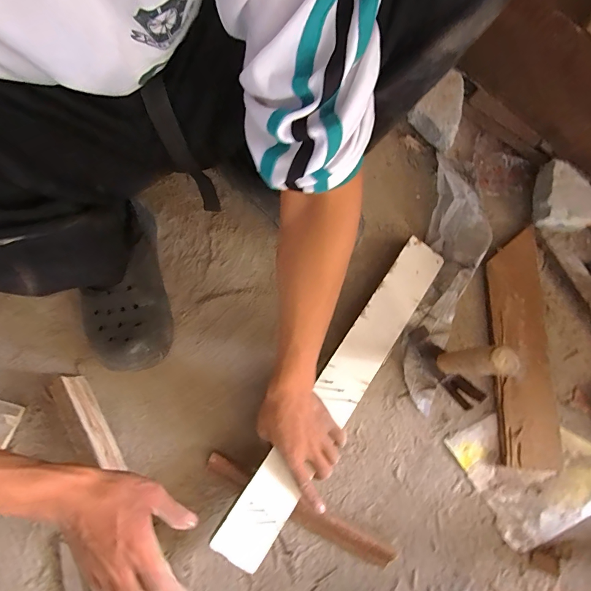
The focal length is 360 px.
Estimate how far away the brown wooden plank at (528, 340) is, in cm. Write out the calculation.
Opposite edges: (515, 235), (537, 470)
True size ≈ 36.3 cm
Size in the image = √((537 − 515)² + (470 − 235)²) = 236 px
Depth = focal length × true size ÷ size in the image = 360 × 36.3 ÷ 236 = 55.4 cm
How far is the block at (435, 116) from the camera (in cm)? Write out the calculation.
Opposite edges: (462, 76), (411, 126)
True size ≈ 12.1 cm
Size in the image = √((462 − 411)² + (126 − 76)²) = 71 px
Depth = focal length × true size ÷ size in the image = 360 × 12.1 ÷ 71 = 61.4 cm
